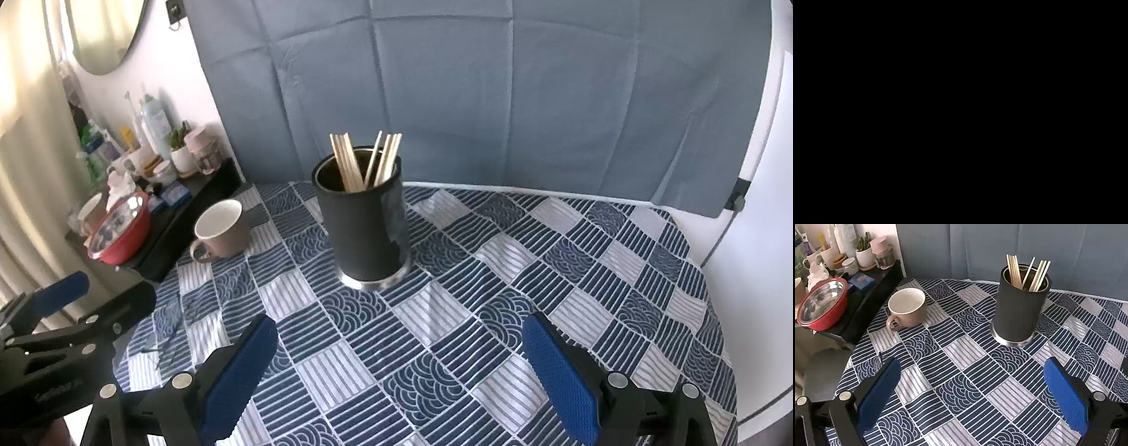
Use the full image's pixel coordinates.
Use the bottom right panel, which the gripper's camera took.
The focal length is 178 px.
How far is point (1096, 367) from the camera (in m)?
0.356
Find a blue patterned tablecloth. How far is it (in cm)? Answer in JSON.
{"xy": [972, 381], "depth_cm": 35.1}
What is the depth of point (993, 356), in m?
0.395
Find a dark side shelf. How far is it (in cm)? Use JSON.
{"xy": [856, 300], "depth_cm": 42.8}
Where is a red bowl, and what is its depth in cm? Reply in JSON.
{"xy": [823, 304], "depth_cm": 36.7}
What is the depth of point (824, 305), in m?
0.369
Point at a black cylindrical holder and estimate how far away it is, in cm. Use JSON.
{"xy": [1018, 310], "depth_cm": 34.6}
